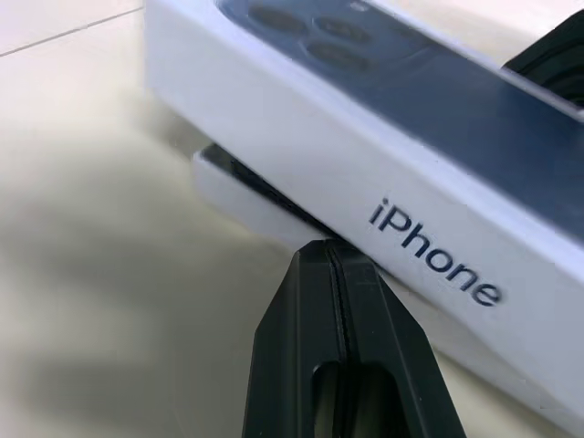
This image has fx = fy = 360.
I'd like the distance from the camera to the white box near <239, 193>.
Depth: 103 mm.

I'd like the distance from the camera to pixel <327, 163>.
Depth: 75 mm.

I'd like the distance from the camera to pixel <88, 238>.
Depth: 111 mm.

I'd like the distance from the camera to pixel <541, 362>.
Depth: 68 mm.

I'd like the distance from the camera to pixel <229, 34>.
Depth: 75 mm.

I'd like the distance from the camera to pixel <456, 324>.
Depth: 78 mm.

